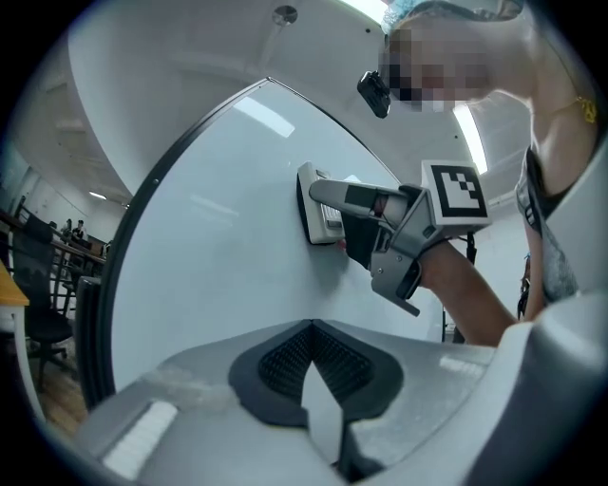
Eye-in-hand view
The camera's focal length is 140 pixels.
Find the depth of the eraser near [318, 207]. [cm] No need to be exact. 17
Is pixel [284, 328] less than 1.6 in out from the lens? No.
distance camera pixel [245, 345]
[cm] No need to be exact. 6
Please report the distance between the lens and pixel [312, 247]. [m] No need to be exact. 0.20
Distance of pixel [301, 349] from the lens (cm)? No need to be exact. 8
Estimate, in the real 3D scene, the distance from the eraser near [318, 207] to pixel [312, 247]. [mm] 59
